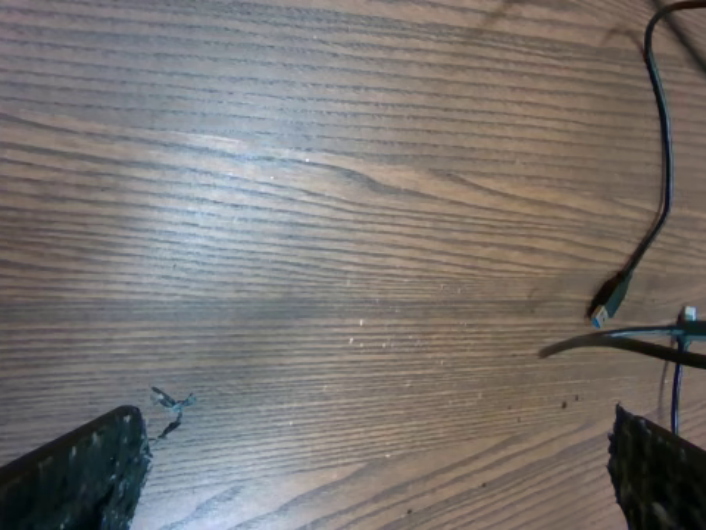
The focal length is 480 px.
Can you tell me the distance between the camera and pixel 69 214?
198 mm

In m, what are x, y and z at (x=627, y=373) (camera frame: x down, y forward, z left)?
(0.083, 0.351, -0.210)

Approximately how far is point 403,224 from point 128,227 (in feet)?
0.44

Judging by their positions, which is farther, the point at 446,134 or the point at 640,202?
the point at 640,202

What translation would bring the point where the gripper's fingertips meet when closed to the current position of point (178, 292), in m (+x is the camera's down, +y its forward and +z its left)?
(-0.022, 0.122, 0.082)

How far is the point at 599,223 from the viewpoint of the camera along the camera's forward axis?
1.061 feet

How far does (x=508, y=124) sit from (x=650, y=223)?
0.512 feet

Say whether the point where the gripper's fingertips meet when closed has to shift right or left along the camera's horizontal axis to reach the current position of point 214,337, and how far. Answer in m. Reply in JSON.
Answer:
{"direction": "left", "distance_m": 0.069}

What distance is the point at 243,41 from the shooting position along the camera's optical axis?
0.22 metres

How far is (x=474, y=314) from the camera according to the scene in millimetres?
286

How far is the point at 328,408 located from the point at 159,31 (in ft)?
0.63

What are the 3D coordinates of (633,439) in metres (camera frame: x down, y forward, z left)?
(0.032, 0.085, -0.052)

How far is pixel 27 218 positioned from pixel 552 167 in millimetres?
281

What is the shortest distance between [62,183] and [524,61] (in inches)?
9.99

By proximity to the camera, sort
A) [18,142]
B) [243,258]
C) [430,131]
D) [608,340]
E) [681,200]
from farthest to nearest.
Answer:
[681,200] > [608,340] > [430,131] > [243,258] > [18,142]

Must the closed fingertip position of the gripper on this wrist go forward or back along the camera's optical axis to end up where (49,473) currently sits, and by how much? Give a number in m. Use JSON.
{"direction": "back", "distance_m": 0.024}

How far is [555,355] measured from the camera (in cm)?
31.7

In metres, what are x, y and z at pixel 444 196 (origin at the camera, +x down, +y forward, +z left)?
(-0.039, 0.269, -0.052)

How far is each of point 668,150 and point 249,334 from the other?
1.096 feet

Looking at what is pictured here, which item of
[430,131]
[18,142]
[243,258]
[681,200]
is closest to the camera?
[18,142]

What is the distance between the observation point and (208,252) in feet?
0.72

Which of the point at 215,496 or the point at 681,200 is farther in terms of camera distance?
the point at 681,200

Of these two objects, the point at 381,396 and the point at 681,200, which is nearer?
the point at 381,396

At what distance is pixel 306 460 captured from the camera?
0.818ft

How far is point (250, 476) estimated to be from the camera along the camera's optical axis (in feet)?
0.78

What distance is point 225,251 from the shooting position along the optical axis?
0.734 ft

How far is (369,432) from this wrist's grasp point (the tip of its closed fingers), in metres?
0.18
